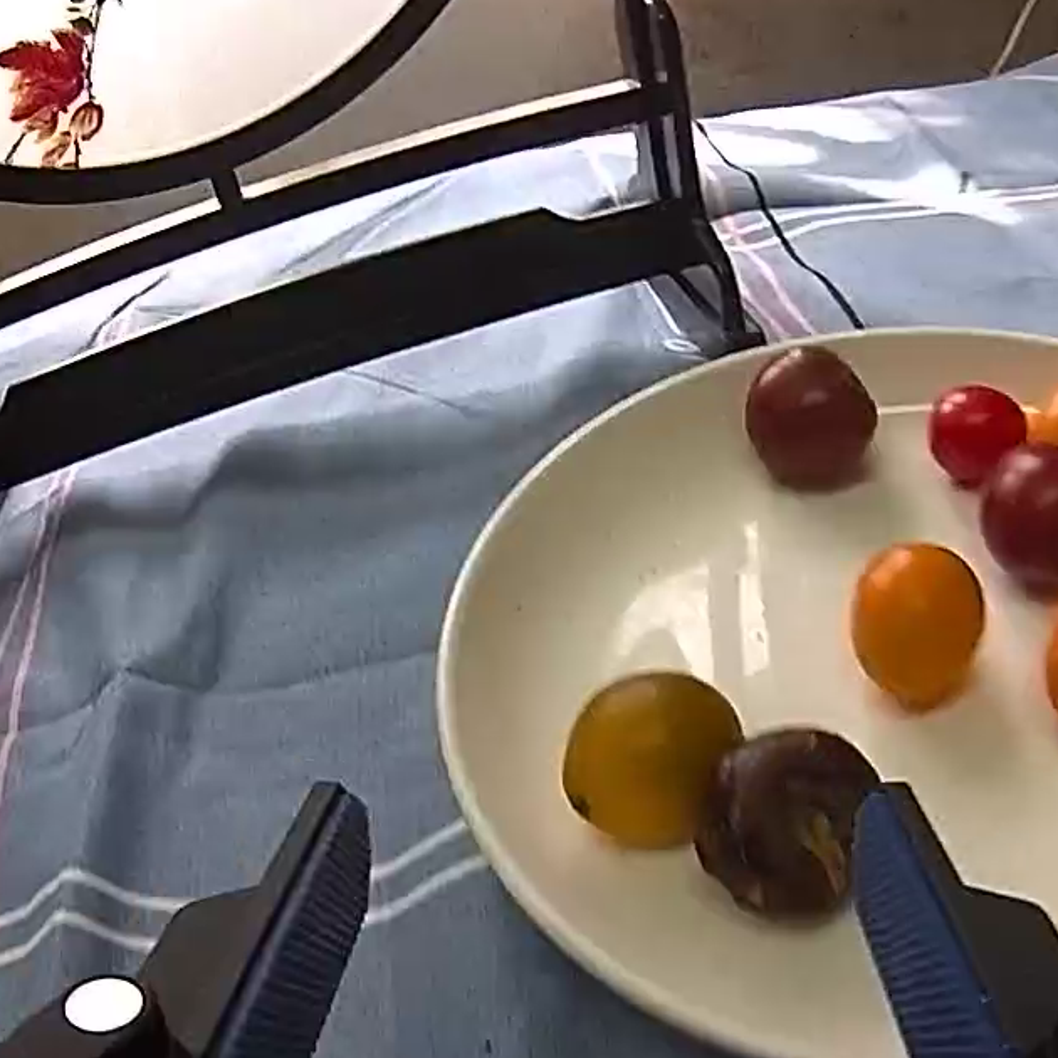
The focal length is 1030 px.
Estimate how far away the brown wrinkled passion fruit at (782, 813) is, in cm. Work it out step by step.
Physical size ≈ 4.0 cm
Edges: (755, 914), (807, 728)
Size in the image = √((807 − 755)² + (914 − 728)²) = 193 px
Depth = focal length × physical size ÷ size in the image = 1030 × 4.0 ÷ 193 = 21.3 cm
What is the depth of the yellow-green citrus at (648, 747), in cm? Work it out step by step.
Physical size ≈ 4.0 cm
Edges: (605, 836), (685, 674)
Size in the image = √((685 − 605)² + (836 − 674)²) = 181 px
Depth = focal length × physical size ÷ size in the image = 1030 × 4.0 ÷ 181 = 22.8 cm
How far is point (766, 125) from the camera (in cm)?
59.4
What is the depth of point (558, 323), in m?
0.453
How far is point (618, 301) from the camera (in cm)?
45.4
